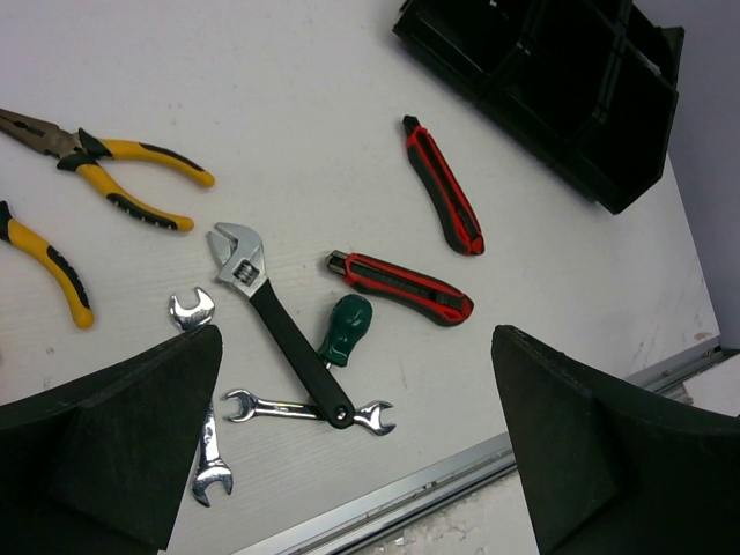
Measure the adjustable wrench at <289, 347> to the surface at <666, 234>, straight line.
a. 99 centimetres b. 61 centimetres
b. 61 centimetres
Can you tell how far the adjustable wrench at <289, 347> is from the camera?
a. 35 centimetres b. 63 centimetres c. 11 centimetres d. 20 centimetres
a. 35 centimetres
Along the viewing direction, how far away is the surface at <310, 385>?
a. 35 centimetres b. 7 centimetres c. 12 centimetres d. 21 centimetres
a. 35 centimetres
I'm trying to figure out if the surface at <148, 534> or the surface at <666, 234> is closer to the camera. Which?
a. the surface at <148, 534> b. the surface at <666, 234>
a. the surface at <148, 534>
